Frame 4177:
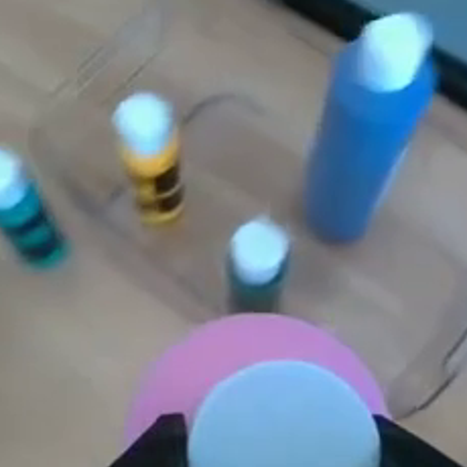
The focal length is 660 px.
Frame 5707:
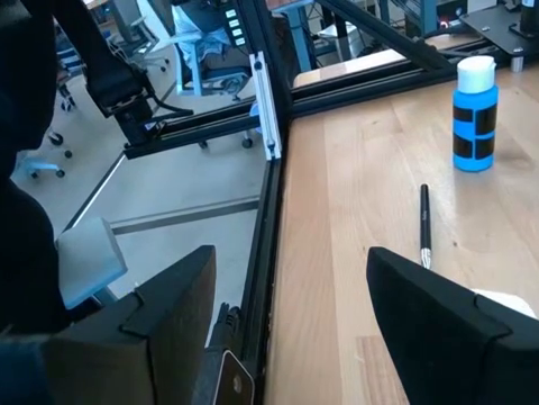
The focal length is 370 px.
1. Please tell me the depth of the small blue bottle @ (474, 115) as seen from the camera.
I'd estimate 12.1 inches.
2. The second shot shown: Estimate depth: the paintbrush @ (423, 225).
Its depth is about 11.9 inches.
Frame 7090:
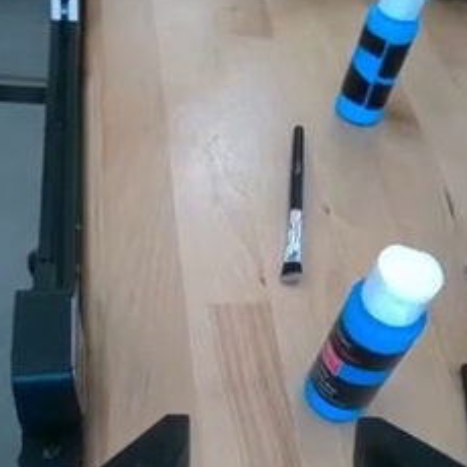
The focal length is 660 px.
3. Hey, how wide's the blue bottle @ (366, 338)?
Around 1.3 inches across.
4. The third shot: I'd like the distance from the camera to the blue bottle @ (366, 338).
Somewhere near 10.8 inches.
